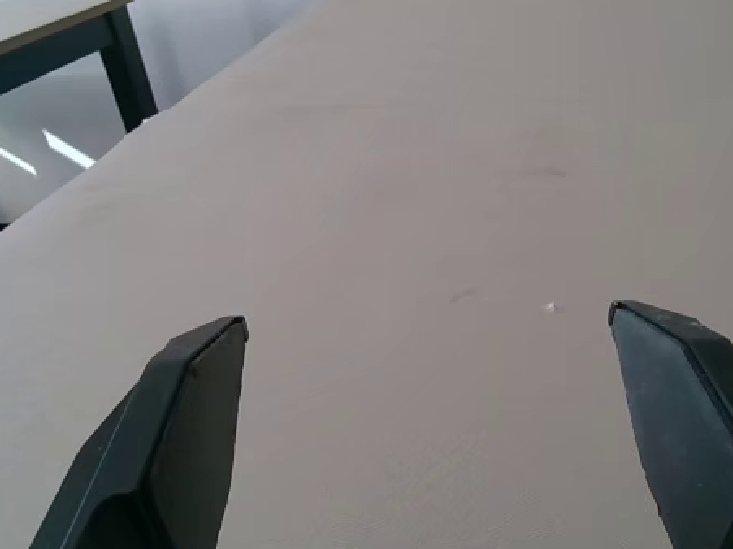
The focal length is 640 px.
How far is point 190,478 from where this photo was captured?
89mm

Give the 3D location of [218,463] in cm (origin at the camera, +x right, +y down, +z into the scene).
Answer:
(-2.3, 3.0, 10.1)

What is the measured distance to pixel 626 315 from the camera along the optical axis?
0.371ft

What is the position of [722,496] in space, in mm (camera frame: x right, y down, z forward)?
(46, 28, 79)

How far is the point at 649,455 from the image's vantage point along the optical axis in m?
0.10

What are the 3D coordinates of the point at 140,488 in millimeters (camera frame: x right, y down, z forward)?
(-26, 25, 75)

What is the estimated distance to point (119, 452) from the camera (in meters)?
0.08

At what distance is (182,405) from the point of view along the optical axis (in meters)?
0.09

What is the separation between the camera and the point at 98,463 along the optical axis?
7.8cm

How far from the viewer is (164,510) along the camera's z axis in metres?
0.08

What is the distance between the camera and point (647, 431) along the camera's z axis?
0.10m

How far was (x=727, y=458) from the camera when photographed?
79 mm
